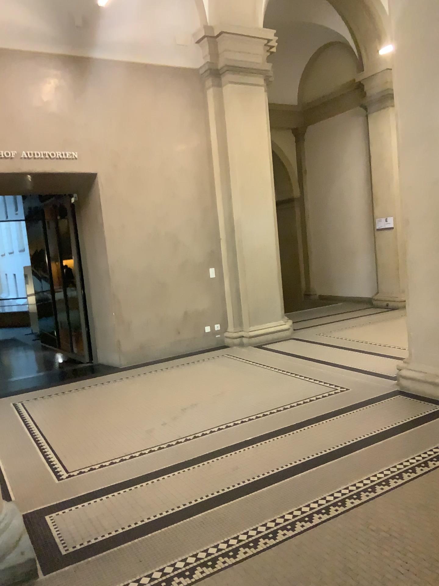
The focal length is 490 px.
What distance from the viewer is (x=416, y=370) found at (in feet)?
15.0

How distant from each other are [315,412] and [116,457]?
5.71 feet

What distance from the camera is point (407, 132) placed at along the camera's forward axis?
4.48 metres

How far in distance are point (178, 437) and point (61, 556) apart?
161 cm

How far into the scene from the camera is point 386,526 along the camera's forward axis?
101 inches

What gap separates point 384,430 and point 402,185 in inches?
90.5

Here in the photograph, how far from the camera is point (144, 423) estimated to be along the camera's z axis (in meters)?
4.44

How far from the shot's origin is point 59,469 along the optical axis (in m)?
3.60

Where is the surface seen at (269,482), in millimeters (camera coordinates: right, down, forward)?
(329, 1259, 3129)

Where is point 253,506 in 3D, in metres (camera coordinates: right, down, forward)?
(0.21, 1.29, 2.88)

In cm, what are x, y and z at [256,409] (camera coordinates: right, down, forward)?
(35, 115, 454)

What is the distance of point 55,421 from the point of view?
4.65 m

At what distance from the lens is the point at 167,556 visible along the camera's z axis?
2.48 metres

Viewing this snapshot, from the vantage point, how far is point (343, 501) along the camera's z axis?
283 centimetres

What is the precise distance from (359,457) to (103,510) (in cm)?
172

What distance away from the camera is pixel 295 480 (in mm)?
3127
